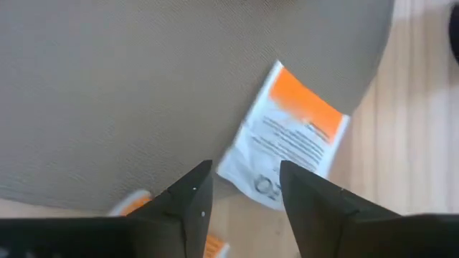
What vertical jog, in the tool frame, puts the fingertips in line with the orange-and-white sachet at (288,132)? Tell me briefly. Target offset 0.3 cm up.
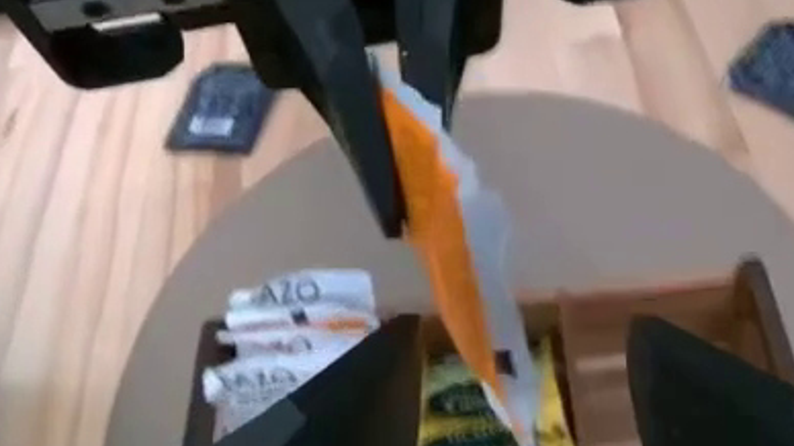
What vertical jog, in the tool frame, puts the fingertips in line with the yellow sachet at (467,412)? Tell me briefly. Target offset 9.6 cm down.
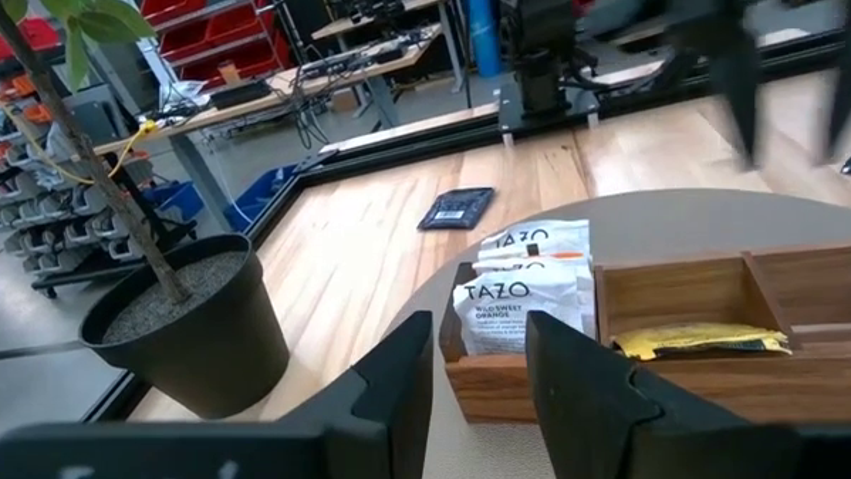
What vertical jog, in the tool frame, puts the fingertips in line with the tray at (479,378)? Tell me briefly. Target offset 8.9 cm down.
